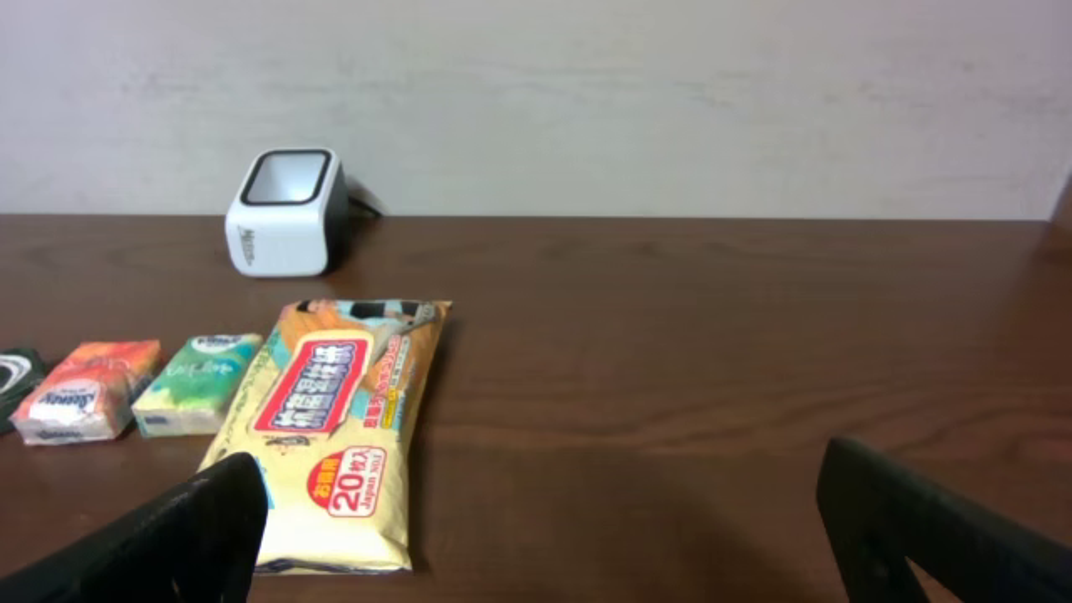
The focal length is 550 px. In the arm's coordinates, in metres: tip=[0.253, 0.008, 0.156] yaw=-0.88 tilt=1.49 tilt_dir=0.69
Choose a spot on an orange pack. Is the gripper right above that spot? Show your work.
Orange pack: at (76, 409)
Going straight down, the gripper lands: below the picture
Error right in the picture: about -0.265 m
Error up in the picture: about 0.172 m
Picture right, in the arm's axes = (cos(yaw), sin(yaw)) = (cos(-0.88), sin(-0.88)) = (0.637, -0.771)
Picture up, in the arm's axes = (-sin(yaw), cos(yaw)) = (0.771, 0.637)
Move = error right * picture right + error up * picture up = -0.265 * (0.637, -0.771) + 0.172 * (0.771, 0.637) = (-0.036, 0.314) m
New position = tip + move = (0.253, 0.008) + (-0.036, 0.314) = (0.217, 0.322) m
Length of the move = sqrt((-0.036)^2 + 0.314^2) = 0.316 m
Lined up (within 0.02 m)? 0.316 >= 0.02, so no
